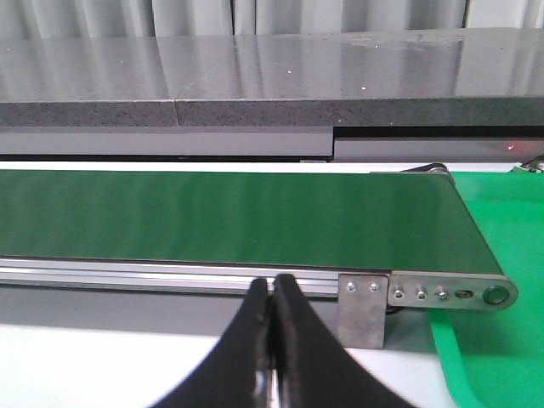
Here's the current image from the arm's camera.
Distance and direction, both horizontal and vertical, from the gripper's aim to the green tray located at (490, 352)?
6.1 inches right, 5.7 inches down.
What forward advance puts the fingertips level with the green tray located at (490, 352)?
Approximately 5.9 inches.
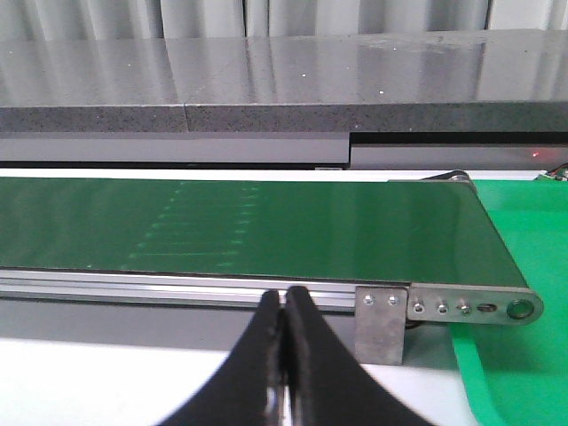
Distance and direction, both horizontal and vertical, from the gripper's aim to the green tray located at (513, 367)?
6.2 inches right, 5.7 inches down.
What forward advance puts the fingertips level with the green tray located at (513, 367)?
Approximately 5.9 inches.
